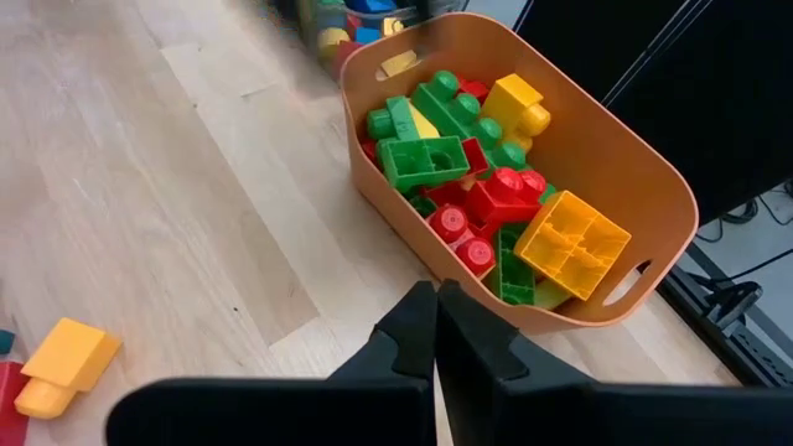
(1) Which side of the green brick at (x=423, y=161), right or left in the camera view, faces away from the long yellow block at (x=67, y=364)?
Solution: right
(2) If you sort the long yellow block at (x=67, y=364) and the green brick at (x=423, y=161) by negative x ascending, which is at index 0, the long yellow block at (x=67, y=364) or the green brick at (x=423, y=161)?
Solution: the green brick
